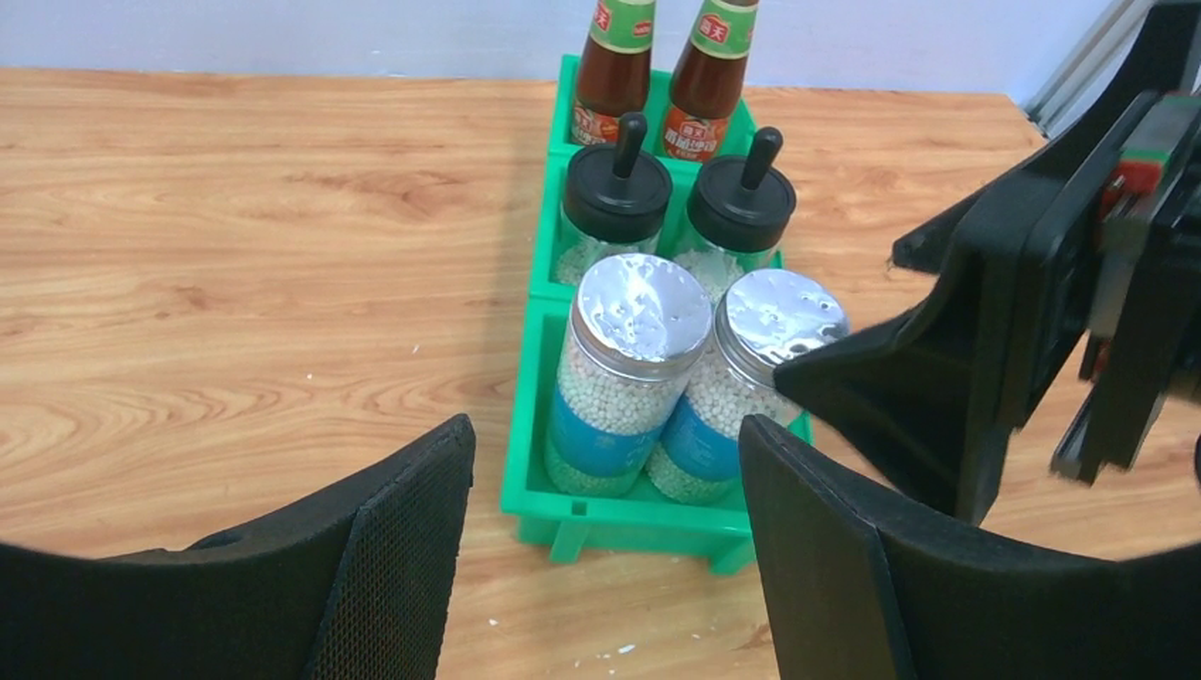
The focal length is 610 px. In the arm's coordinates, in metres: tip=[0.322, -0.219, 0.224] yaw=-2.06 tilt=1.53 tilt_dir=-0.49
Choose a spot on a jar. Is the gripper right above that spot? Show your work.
Jar: pixel (639, 319)
Going straight down, the gripper lands at: (543, 627)
Error right in the picture ≈ 0.018 m
Error up in the picture ≈ 0.079 m
Picture right, in the arm's axes = (cos(yaw), sin(yaw)) = (cos(-2.06), sin(-2.06)) = (-0.470, -0.883)
Picture up, in the arm's axes = (-sin(yaw), cos(yaw)) = (0.883, -0.470)
Move = error right × picture right + error up × picture up = 0.018 × (-0.470, -0.883) + 0.079 × (0.883, -0.470) = (0.061, -0.053) m
Goal = tip + move = (0.322, -0.219) + (0.061, -0.053) = (0.383, -0.272) m
Distance to move = √(0.061² + (-0.053)²) = 0.081 m
Lined up (within 0.02 m)? 0.081 ≥ 0.02, so no
